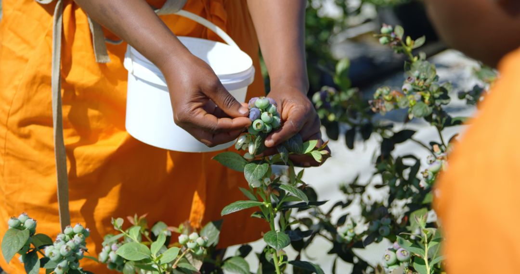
width across the white plastic bucket at (157, 95) ... 0.2 m
estimated depth of the blueberry cluster at (259, 124) ... 1.2 m
range to the white plastic bucket at (157, 95) ... 1.4 m
